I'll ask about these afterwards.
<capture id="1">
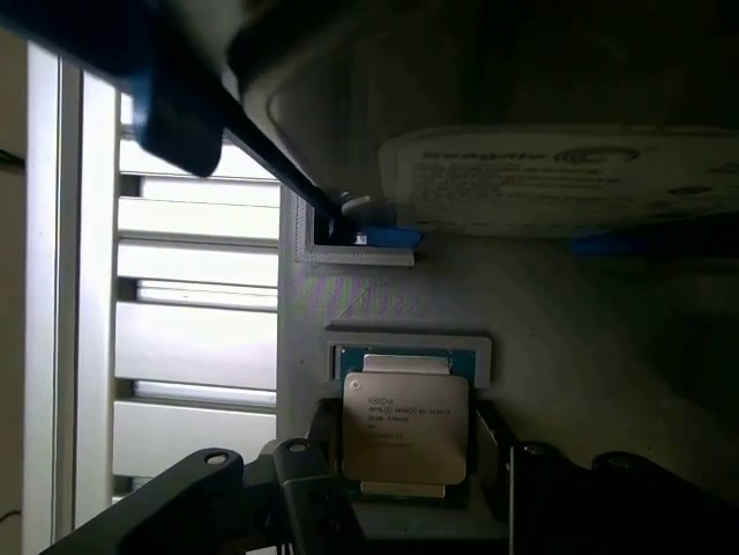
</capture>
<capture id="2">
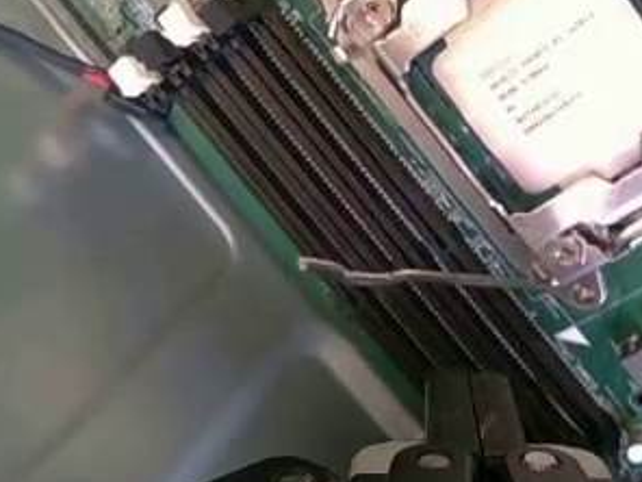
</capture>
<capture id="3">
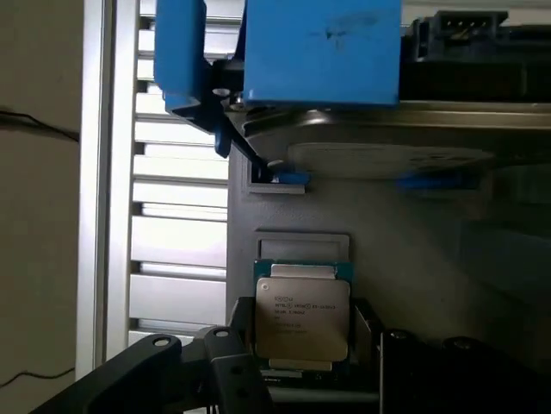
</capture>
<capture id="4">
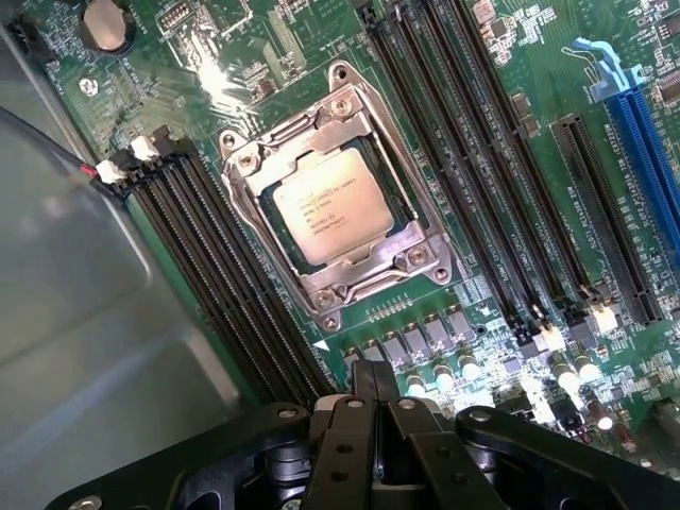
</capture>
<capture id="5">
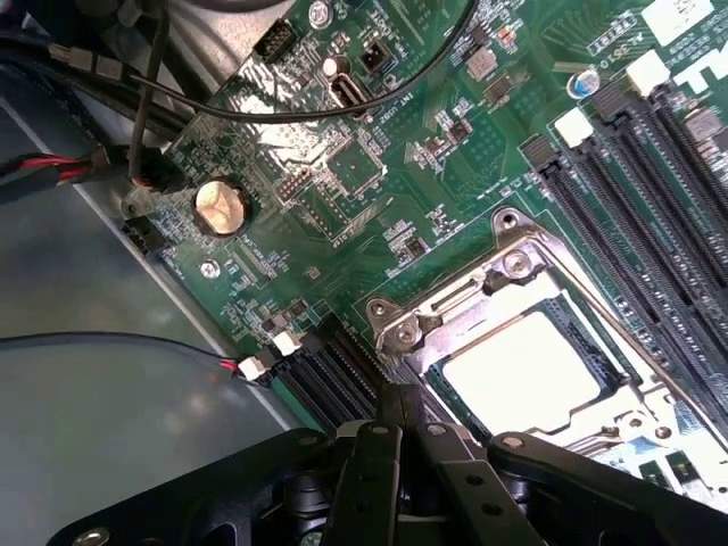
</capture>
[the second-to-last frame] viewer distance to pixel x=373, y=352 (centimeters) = 19.6
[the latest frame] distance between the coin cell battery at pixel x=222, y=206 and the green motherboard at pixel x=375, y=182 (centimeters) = 5.8
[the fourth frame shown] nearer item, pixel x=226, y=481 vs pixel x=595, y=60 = pixel x=226, y=481
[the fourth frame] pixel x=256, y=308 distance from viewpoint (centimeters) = 20.1
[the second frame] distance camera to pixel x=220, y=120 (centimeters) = 21.5
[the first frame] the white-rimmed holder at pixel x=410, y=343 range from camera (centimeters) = 15.2
